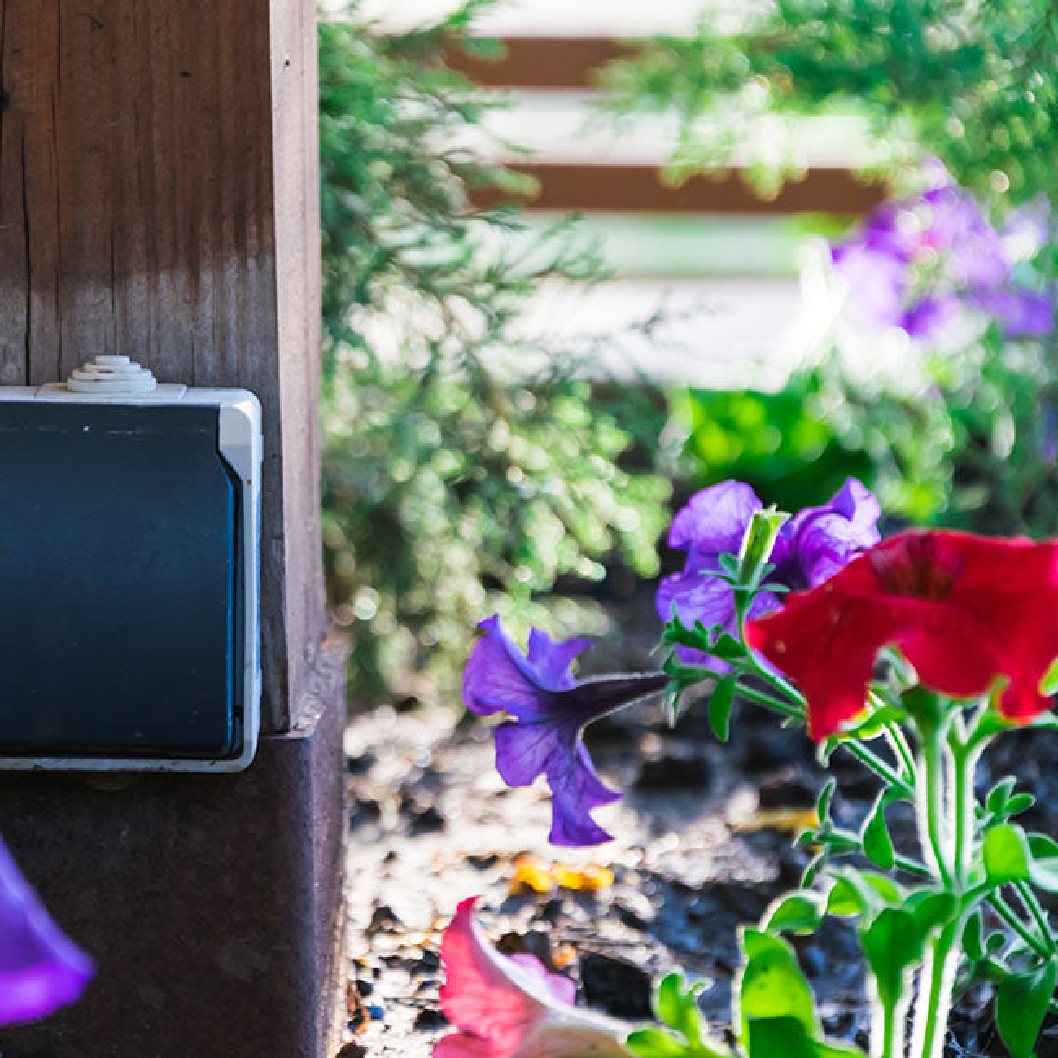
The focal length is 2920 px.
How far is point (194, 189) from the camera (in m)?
0.73
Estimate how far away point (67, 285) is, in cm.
73.6
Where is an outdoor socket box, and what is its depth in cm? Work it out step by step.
Position in the image: (109, 572)
Endpoints: (90, 363), (129, 770)
Size in pixels = sqrt((129 - 90)^2 + (770 - 363)^2) = 409 px
Real size: about 9.7 cm
Depth = focal length * real size / size in pixels = 2920 * 9.7 / 409 = 69.3 cm
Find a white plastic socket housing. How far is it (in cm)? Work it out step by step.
Position in the image: (233, 451)
Endpoints: (93, 360), (194, 770)
Size in pixels = sqrt((194 - 93)^2 + (770 - 360)^2) = 422 px
Real size: about 10.1 cm
Depth = focal length * real size / size in pixels = 2920 * 10.1 / 422 = 69.9 cm
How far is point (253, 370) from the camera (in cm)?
73.3
